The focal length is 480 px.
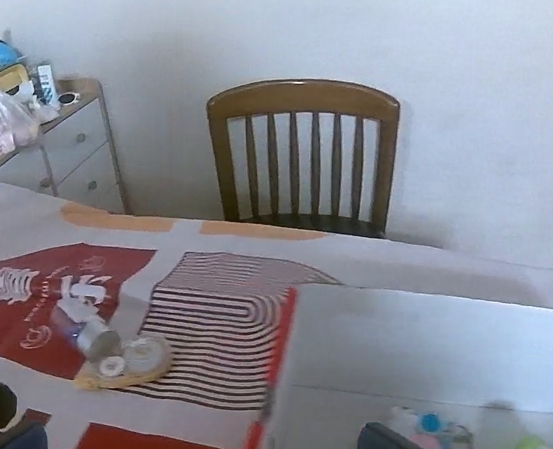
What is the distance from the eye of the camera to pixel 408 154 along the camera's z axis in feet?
3.892

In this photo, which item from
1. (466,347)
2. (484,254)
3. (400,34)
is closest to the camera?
(466,347)

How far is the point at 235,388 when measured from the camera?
1.290 ft

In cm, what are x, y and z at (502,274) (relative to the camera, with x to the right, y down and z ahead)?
(26.6, 4.8, 52.3)

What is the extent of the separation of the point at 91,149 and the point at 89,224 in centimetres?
63.3

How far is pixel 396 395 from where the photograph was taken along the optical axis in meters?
0.379

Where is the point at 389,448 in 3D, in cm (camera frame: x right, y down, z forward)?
(2.8, 5.1, 10.3)

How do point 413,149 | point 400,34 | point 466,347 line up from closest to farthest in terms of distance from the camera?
point 466,347 < point 400,34 < point 413,149

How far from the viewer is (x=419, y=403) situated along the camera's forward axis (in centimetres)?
37.3

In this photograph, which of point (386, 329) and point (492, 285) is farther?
point (492, 285)

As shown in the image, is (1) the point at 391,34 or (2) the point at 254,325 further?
(1) the point at 391,34

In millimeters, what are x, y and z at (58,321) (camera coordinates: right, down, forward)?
(-209, 89, 426)

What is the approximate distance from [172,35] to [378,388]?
1.025 metres

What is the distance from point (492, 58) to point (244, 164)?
67.4cm

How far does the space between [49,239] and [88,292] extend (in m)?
0.170

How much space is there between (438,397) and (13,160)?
2.910ft

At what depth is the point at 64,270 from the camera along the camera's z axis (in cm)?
52.7

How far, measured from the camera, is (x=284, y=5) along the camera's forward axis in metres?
1.053

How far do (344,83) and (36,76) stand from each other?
2.402 feet

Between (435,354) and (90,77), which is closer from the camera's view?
(435,354)

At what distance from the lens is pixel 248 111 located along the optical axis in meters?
1.137

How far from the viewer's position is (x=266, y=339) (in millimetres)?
439

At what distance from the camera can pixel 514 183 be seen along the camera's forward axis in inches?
45.64
